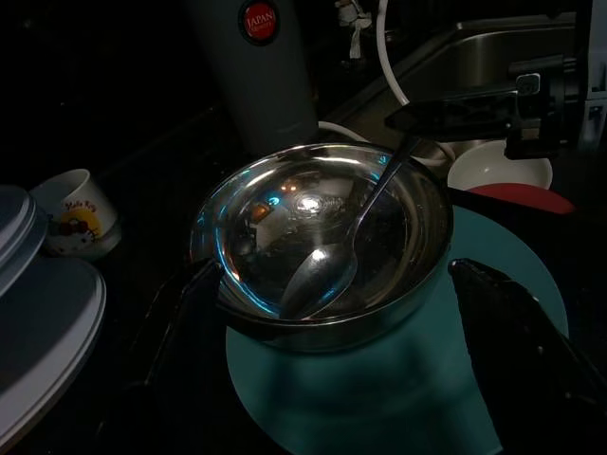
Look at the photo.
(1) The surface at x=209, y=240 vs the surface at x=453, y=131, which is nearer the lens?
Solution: The surface at x=453, y=131.
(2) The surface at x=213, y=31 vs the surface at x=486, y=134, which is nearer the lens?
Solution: The surface at x=486, y=134.
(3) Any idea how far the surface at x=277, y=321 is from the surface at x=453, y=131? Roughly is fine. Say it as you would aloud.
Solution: Fourteen centimetres.
